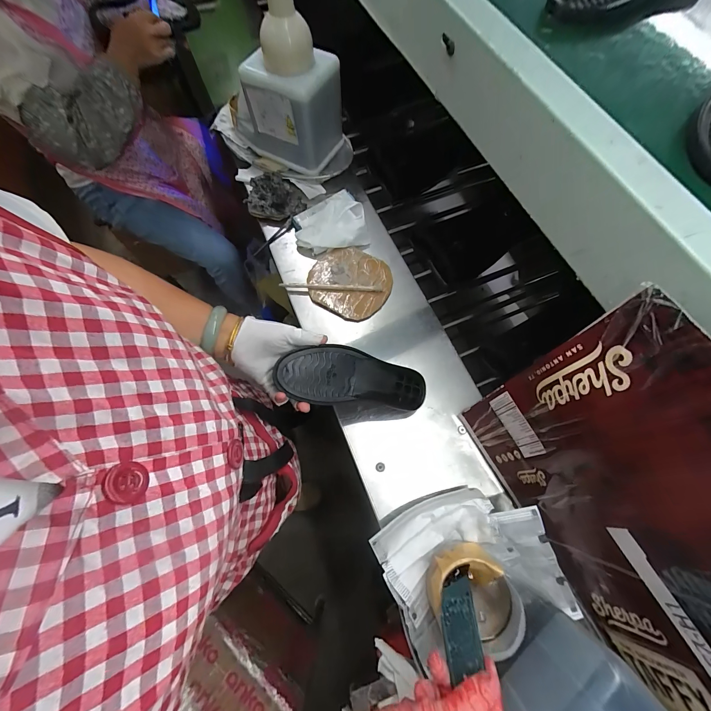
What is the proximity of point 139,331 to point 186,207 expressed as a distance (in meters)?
0.95

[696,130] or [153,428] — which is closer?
[153,428]

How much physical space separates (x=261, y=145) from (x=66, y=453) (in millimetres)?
726

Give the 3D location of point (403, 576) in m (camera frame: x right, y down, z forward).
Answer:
(0.060, 0.280, 0.386)

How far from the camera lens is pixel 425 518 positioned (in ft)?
1.35

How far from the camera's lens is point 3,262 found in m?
0.16

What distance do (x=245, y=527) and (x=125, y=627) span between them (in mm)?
201

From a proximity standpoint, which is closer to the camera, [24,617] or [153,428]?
[24,617]

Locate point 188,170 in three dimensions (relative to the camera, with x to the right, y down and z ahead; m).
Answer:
(-0.586, -0.651, 1.074)

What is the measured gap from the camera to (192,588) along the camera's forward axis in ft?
0.61

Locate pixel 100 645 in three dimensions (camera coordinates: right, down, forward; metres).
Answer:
(-0.125, 0.142, 0.150)

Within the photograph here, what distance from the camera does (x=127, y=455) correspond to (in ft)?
0.61

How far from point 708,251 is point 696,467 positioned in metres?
0.16

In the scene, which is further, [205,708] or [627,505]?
[205,708]

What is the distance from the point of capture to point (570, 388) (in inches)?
11.77

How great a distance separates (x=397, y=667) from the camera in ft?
1.24

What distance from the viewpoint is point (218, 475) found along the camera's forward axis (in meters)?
0.23

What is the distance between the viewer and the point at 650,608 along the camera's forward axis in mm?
299

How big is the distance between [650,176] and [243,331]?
1.356 feet

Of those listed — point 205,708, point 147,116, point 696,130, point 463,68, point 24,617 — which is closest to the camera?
point 24,617

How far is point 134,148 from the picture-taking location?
848mm

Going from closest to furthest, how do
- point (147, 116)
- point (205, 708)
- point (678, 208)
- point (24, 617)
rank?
1. point (24, 617)
2. point (678, 208)
3. point (205, 708)
4. point (147, 116)

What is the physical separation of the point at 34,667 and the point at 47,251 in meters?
0.22
